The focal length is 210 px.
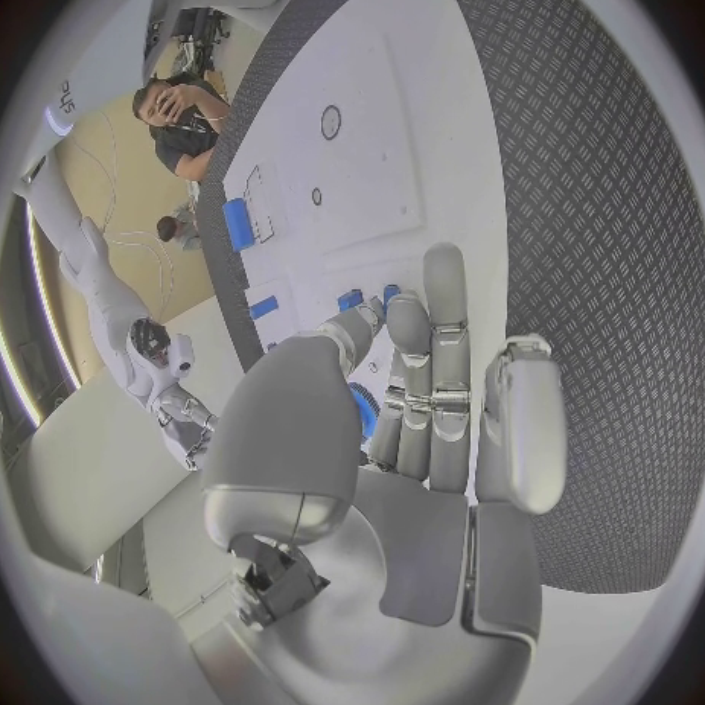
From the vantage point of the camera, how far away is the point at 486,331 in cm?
11.4

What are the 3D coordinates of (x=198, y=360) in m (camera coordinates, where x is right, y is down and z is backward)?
(-0.862, 0.035, -0.988)

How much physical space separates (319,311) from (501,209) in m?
0.176

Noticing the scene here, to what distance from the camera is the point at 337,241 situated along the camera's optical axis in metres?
0.161

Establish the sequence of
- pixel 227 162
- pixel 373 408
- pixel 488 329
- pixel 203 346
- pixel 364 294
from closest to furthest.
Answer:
pixel 488 329, pixel 364 294, pixel 373 408, pixel 227 162, pixel 203 346

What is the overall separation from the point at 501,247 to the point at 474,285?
25mm

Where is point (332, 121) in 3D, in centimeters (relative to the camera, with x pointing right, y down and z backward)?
(-1.6, -13.9, -11.9)

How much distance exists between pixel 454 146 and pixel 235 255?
0.387 meters

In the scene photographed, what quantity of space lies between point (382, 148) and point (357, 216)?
4.4 centimetres

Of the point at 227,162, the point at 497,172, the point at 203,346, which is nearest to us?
the point at 497,172

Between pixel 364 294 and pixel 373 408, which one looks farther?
pixel 373 408

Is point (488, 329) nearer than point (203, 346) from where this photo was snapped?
Yes

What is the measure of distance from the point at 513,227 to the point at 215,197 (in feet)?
1.639

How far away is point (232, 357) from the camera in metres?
1.124

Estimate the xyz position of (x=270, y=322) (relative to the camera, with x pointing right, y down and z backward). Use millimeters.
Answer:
(-121, -36, -294)

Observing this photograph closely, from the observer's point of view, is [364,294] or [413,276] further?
[364,294]

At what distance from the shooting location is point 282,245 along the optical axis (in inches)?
8.70

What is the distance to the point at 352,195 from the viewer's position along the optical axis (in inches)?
5.31

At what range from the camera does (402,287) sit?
13.8cm

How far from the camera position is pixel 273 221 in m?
0.193

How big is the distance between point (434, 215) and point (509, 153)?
54 mm

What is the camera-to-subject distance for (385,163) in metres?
0.110

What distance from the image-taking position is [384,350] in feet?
0.570
